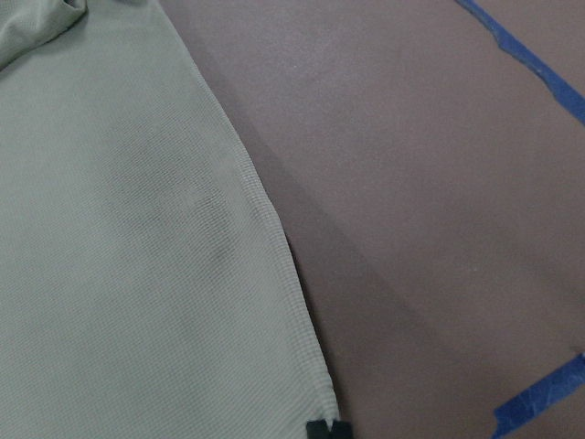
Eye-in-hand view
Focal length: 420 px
### How much more remote from the camera is the spot at (207, 182) than the spot at (544, 304) (mm)? Roughly is fine.
61 mm

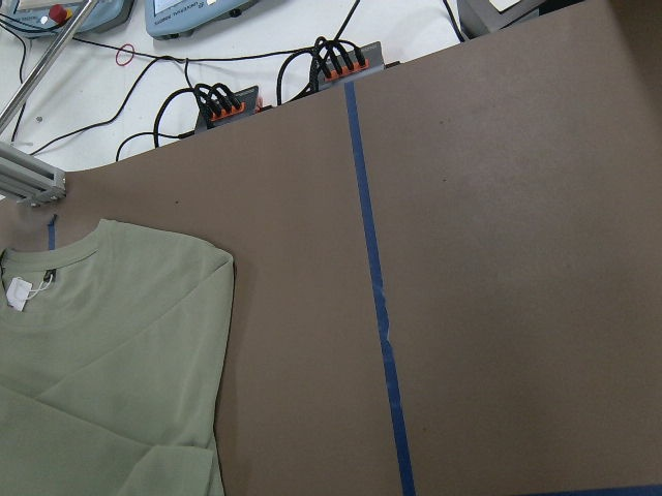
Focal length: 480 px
### How much more remote from the camera is the spot at (156, 19) than the spot at (163, 290) (mm)? Roughly is fine.
237 mm

